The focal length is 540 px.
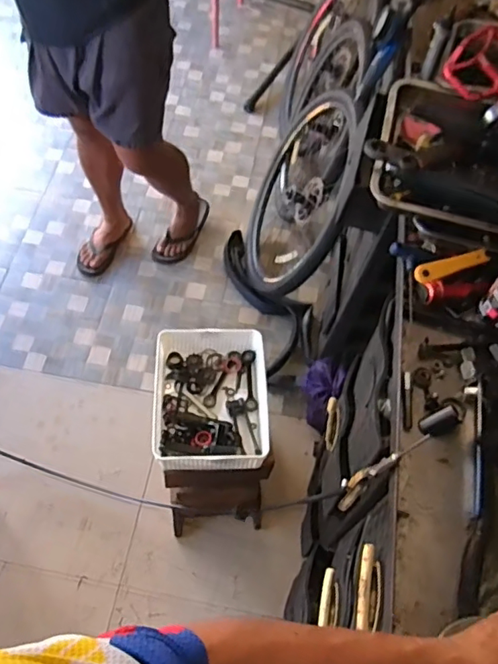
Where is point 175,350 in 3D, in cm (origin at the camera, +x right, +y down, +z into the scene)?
(-18.4, 5.5, 130.5)

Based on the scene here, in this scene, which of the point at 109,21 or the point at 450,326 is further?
the point at 109,21

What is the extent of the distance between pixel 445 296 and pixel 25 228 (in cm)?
173.2

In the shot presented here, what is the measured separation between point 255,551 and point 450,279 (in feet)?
3.086

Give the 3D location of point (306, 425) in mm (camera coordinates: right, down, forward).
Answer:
(174, 305, 1669)

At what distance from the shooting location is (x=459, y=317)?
2.834 ft

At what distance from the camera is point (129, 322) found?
1889mm

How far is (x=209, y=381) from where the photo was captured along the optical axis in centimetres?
128.2

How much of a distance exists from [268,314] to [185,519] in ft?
2.571

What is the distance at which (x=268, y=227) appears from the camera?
2.046m

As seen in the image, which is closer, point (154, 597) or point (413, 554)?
point (413, 554)

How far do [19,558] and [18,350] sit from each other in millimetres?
700

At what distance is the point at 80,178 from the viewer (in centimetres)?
221.4

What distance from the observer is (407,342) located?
84.0 centimetres

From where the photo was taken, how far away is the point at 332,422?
1.107 metres

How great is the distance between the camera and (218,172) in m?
2.363

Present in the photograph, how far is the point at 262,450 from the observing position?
1158mm

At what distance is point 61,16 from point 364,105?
0.769 meters

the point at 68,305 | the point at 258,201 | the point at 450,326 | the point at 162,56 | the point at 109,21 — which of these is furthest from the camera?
the point at 258,201

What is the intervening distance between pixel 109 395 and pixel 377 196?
1.101 metres

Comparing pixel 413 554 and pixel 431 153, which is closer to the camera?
pixel 413 554

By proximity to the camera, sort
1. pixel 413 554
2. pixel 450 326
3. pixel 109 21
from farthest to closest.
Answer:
pixel 109 21, pixel 450 326, pixel 413 554

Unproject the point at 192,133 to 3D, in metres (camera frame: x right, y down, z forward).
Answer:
(-0.261, -0.849, 2.503)
